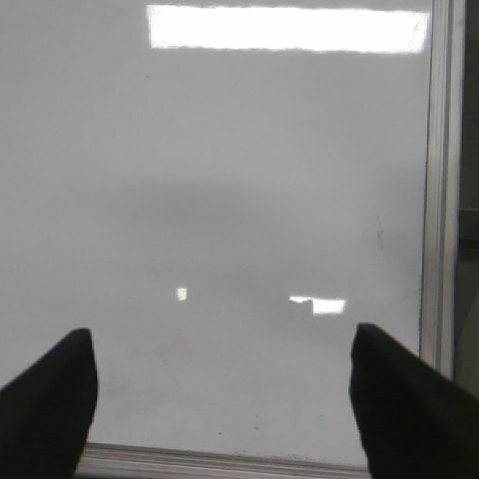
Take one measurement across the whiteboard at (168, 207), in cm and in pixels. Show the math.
Real size ≈ 26.2 cm
Opposite edges: (168, 25), (168, 447)
Size in pixels = 447 − 25 = 422 px
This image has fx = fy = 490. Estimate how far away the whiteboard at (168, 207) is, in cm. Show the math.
Distance = focal length × real size ÷ size in pixels = 490 × 26.2 ÷ 422 = 30.4 cm
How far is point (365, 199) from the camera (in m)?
0.304
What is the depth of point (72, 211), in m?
0.308
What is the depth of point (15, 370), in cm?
30.5
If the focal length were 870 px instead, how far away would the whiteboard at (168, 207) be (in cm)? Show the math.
Distance = focal length × real size ÷ size in pixels = 870 × 26.2 ÷ 422 = 54.0 cm
